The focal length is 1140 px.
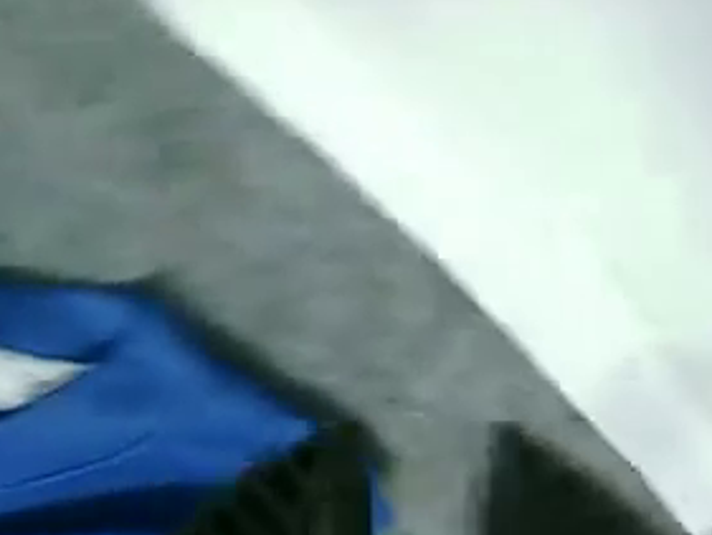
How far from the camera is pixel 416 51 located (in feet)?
0.694

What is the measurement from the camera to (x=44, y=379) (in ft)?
0.761

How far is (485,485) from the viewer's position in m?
0.234

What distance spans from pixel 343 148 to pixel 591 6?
0.054 metres

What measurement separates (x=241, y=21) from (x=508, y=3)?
0.163 feet

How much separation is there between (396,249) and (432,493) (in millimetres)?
54

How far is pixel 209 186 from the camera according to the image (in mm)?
227

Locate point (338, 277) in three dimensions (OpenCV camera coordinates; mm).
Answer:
(-4, 2, 229)

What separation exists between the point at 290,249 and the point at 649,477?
0.284 ft

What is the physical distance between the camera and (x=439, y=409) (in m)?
0.235

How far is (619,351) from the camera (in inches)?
8.79

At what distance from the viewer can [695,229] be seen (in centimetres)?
21.3

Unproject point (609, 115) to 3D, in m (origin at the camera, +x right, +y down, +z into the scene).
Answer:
(0.047, -0.028, 0.209)

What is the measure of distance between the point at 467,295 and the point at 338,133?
1.61 inches

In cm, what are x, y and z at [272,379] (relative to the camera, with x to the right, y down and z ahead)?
(-1.7, 2.3, 23.8)

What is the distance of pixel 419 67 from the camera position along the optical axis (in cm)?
21.2

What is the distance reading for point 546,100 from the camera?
21.0cm

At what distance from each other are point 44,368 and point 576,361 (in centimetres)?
10.6
